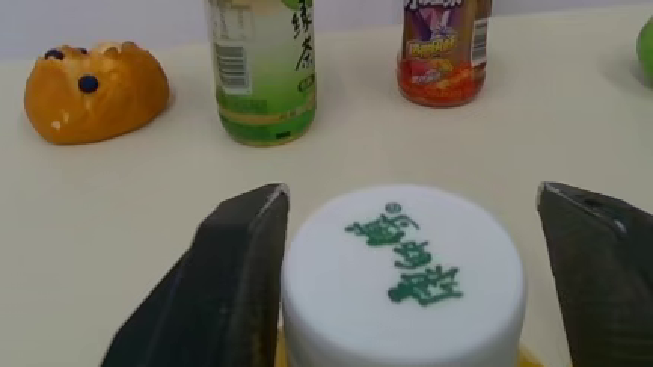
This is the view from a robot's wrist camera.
Operator: How broad is the orange toy near (x=86, y=95)? Measure in millimeters. Number only.
Robot: 59
Operator: Say the depth of the orange toy near (x=86, y=95). Measure in millimeters. Number only.
Robot: 358
Operator: What depth would a depth sensor at the camera report for the white cap near (x=404, y=280)? Measure in millimeters. Number only.
Robot: 69
